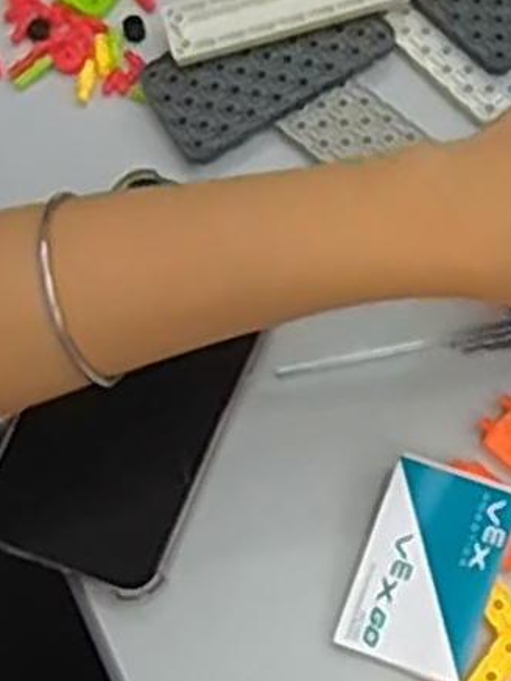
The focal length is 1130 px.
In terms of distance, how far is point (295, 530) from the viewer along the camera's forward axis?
436 millimetres

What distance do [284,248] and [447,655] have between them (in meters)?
0.162

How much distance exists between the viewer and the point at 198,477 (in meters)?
0.443

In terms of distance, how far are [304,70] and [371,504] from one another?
0.608 ft

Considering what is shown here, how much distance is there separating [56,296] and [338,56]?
0.192 m

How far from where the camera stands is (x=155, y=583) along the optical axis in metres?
0.434

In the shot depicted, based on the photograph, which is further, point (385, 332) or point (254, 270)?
point (385, 332)

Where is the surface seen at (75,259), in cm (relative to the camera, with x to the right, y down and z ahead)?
(-5.6, -2.4, 36.7)

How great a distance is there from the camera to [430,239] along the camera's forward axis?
372mm

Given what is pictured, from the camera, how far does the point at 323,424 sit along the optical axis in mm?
450

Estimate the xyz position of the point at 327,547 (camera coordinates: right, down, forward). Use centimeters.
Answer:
(2.8, 7.9, 43.1)

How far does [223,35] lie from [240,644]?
25.4cm

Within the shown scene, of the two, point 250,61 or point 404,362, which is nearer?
point 404,362

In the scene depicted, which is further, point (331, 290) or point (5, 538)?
point (5, 538)

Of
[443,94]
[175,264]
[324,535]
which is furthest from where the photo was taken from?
[443,94]

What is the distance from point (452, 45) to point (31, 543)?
27.0 centimetres

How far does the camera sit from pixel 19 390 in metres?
0.383

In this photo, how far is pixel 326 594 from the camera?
16.66 inches

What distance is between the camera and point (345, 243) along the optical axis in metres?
0.369

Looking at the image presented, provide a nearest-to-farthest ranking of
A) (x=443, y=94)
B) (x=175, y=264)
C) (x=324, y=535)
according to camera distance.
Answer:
(x=175, y=264)
(x=324, y=535)
(x=443, y=94)

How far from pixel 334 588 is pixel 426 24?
0.244m

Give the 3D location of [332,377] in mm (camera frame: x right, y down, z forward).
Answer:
(31, 15, 455)

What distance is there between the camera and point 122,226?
366 millimetres
